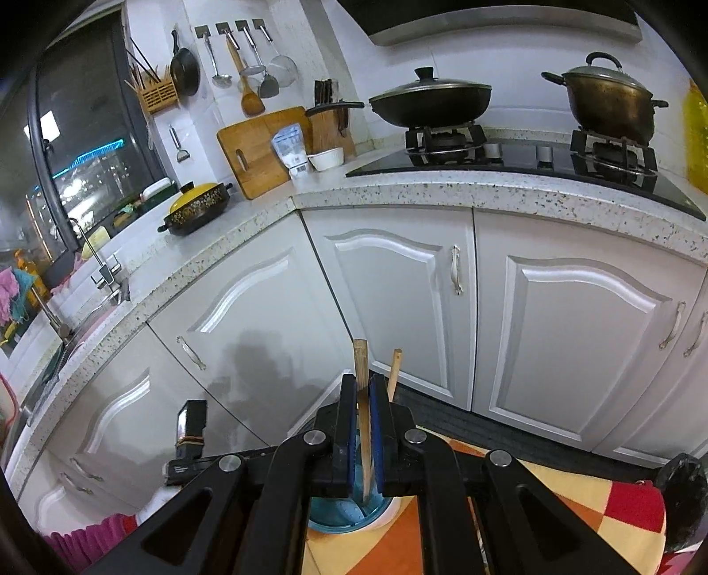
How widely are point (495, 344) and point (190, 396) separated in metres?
0.727

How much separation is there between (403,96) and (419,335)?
594 mm

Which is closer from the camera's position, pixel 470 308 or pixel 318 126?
pixel 470 308

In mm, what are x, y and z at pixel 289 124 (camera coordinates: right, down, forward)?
(-251, -698, 809)

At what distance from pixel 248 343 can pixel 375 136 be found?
0.927 m

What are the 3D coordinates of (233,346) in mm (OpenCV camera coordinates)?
(-307, 83, 627)

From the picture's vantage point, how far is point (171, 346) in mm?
498

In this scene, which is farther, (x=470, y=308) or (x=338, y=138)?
(x=338, y=138)

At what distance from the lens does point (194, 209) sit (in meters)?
0.707

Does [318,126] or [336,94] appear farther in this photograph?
[318,126]

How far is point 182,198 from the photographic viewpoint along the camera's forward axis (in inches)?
27.89

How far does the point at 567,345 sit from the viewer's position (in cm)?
41.4

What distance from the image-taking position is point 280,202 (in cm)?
59.9

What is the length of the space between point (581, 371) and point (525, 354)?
0.140 m

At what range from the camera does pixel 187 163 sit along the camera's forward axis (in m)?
0.808

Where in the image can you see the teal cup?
(345,518)

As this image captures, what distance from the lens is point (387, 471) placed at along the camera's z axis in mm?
68

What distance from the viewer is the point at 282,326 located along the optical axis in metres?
0.730
